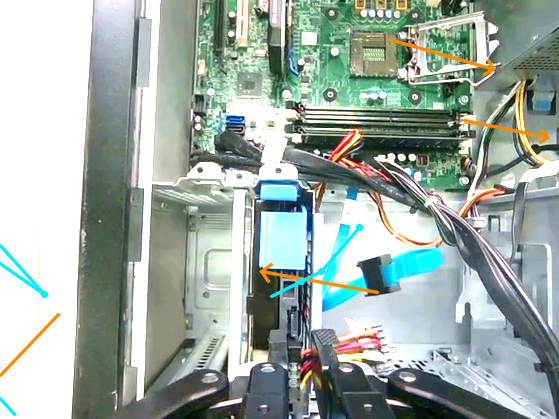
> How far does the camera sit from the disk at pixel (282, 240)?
15.9 centimeters.
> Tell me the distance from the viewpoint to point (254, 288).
16.3 centimeters.
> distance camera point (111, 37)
14.6 centimeters.
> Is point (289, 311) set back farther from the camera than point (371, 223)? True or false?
False.
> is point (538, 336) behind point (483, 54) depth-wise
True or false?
False.
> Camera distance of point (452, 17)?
30.6 centimeters.
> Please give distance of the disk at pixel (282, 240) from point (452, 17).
28.4 centimeters.
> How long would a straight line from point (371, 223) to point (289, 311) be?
12.1 centimeters.
